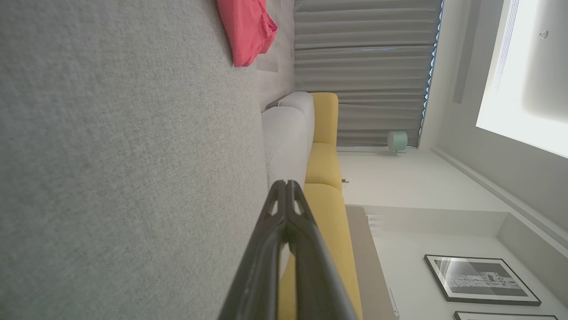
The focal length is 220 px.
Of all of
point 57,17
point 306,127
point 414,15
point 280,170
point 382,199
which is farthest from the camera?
point 414,15

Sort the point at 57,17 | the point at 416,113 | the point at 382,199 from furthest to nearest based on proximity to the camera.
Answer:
the point at 416,113
the point at 382,199
the point at 57,17

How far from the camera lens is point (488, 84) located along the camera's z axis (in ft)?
7.892

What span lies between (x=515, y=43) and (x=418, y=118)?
1454mm

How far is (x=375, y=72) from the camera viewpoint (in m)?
3.286

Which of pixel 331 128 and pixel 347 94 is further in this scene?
pixel 347 94

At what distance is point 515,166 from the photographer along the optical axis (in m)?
2.028

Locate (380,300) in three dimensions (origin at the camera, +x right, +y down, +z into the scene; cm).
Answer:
(52.7, 71.1, 116.2)

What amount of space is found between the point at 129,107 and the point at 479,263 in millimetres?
2359

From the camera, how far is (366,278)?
129.9 cm

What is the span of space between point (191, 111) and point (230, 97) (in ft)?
0.261

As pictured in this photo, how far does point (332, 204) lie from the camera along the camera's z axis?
150.0cm

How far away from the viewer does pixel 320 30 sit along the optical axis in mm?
3184

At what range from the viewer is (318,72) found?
134.11 inches

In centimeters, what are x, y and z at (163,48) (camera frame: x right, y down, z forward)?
(-8.2, -8.2, 14.4)

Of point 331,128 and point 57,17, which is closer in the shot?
point 57,17

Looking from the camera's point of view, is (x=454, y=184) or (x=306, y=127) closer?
(x=306, y=127)

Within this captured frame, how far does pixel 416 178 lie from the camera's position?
253.0cm

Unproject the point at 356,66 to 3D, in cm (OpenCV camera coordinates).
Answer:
(111.2, -157.0, 329.2)

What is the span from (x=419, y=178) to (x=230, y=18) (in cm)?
282.8

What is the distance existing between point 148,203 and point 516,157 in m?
3.030

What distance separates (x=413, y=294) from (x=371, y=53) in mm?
3148

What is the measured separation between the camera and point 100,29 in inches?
4.08
